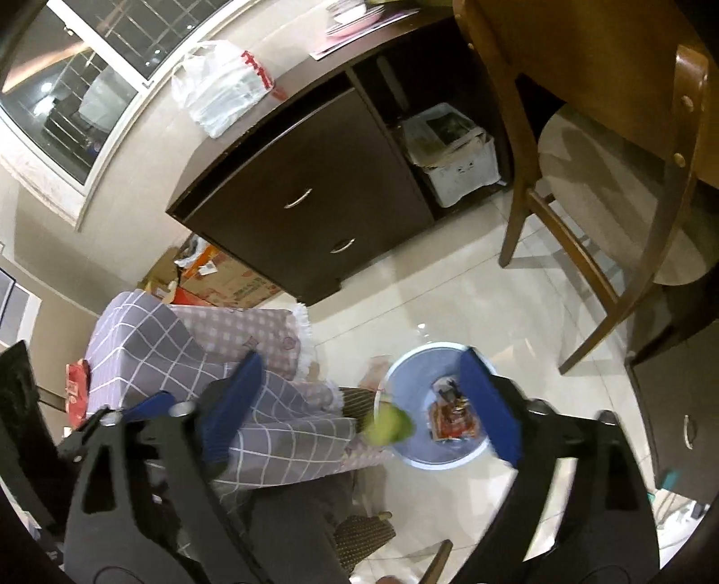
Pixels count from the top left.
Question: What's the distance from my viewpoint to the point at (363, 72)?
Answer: 30.3in

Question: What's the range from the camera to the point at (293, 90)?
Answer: 19.9in

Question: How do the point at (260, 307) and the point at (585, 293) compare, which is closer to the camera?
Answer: the point at (585, 293)

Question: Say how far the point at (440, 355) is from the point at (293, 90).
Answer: 26.1in

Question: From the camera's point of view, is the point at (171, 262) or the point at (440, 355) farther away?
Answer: the point at (171, 262)

